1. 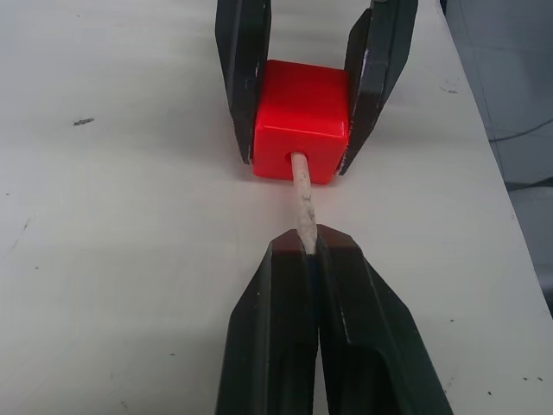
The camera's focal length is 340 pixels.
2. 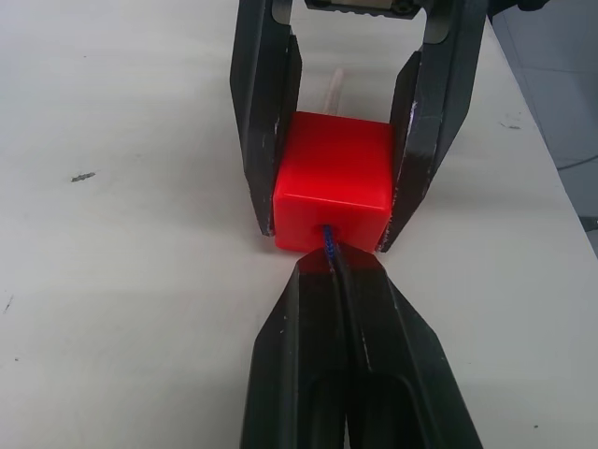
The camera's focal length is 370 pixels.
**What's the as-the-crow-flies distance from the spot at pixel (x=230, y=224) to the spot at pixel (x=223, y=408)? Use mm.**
Approximately 55 mm.

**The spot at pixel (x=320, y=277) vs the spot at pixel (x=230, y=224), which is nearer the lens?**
The spot at pixel (x=320, y=277) sits closer.

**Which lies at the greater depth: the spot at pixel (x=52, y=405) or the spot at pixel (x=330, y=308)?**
It would be the spot at pixel (x=52, y=405).

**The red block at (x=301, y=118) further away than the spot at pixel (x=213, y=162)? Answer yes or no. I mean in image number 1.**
No.

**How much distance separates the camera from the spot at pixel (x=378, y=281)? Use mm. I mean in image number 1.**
I'd say 70 mm.

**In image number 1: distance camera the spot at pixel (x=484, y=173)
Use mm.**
It's about 144 mm away.

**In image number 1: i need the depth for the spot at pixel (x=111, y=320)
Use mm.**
Around 103 mm.

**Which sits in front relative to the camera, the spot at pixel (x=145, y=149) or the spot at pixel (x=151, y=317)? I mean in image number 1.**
The spot at pixel (x=151, y=317) is nearer.

